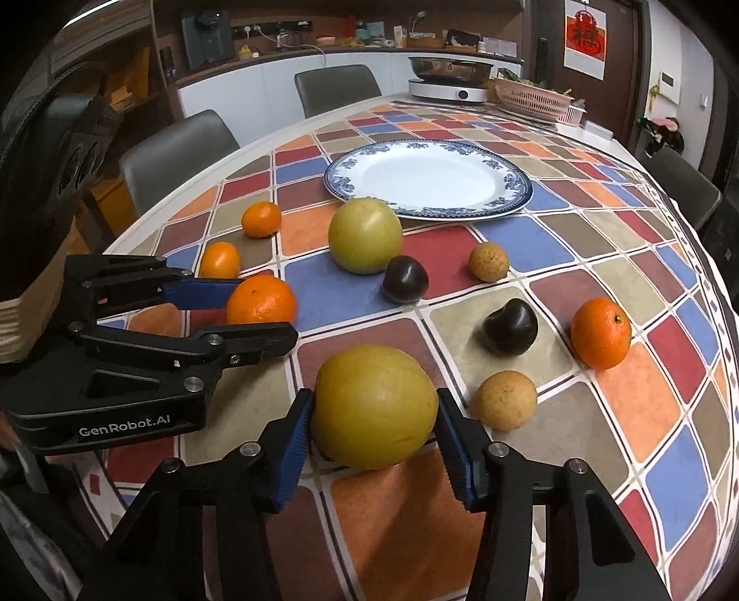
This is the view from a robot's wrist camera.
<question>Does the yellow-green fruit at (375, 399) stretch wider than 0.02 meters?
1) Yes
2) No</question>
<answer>1</answer>
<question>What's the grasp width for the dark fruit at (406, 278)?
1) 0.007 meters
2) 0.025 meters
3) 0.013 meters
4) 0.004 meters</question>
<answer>2</answer>
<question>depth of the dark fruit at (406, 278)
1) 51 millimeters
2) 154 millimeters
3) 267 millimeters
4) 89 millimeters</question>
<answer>2</answer>
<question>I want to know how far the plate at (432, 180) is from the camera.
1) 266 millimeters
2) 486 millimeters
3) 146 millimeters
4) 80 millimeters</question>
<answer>1</answer>
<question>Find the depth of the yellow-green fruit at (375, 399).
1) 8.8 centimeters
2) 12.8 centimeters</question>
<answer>1</answer>
